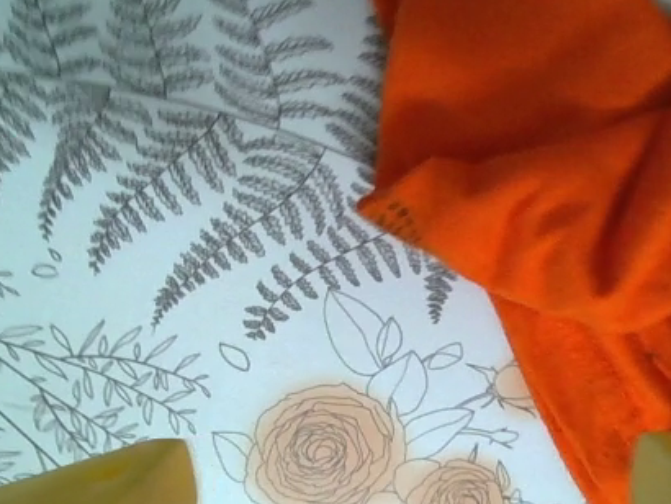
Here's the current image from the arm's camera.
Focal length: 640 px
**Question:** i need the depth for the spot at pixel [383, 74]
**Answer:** approx. 14.5 cm

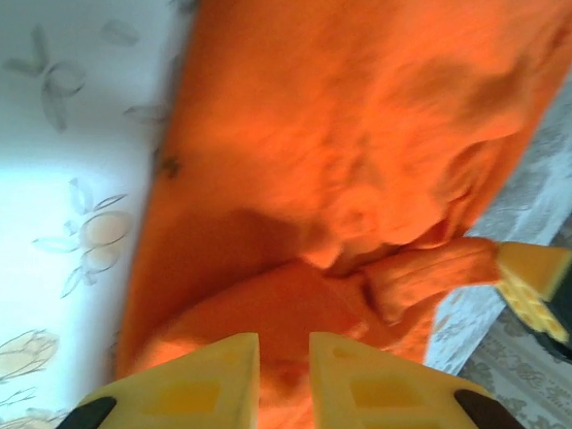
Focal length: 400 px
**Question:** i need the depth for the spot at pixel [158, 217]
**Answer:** approx. 11.6 cm

